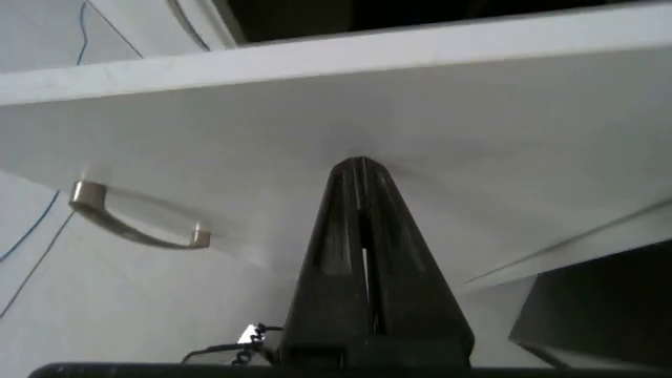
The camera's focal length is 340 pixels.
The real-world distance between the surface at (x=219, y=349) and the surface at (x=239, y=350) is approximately 56 mm.
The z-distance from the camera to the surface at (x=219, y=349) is 882 mm.
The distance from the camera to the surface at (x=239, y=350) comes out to 870 mm.
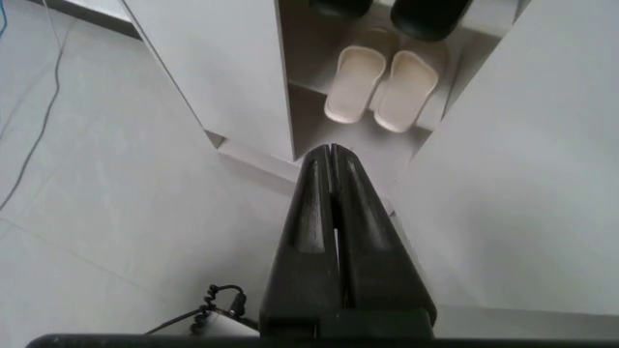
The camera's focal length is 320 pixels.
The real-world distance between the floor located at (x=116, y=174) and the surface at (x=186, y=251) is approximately 351 mm.
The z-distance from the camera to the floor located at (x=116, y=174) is 1008 mm.
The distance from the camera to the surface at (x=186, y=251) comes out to 927 mm.
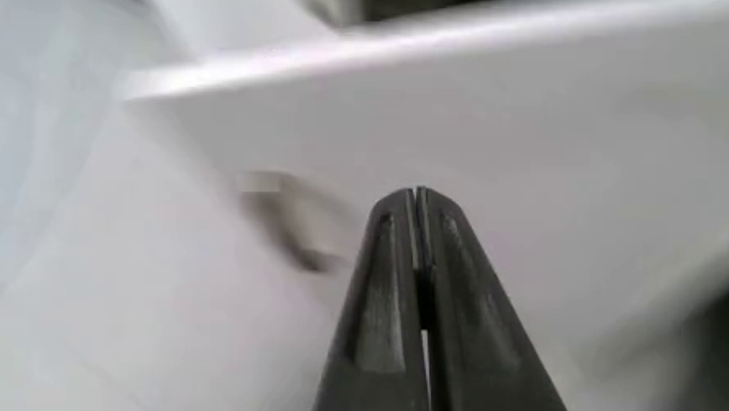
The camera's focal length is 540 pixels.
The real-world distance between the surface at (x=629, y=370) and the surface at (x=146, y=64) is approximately 1258 mm.
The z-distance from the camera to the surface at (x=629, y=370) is 855 mm.
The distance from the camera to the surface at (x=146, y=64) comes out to 1347 mm.
